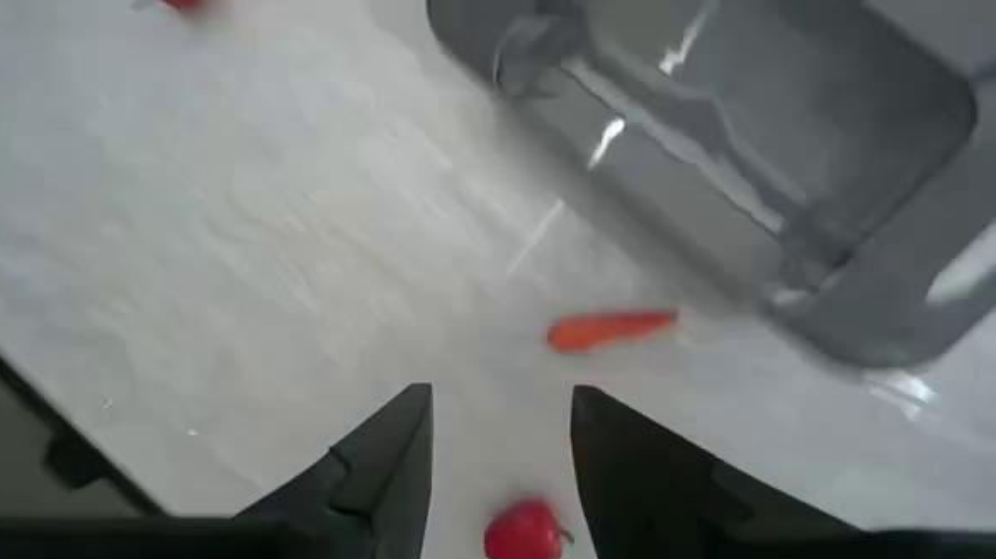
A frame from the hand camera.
- gripper nearer the berry vs the grey basket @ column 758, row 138: berry
- gap fingertips the carrot stick (cm): 15.1
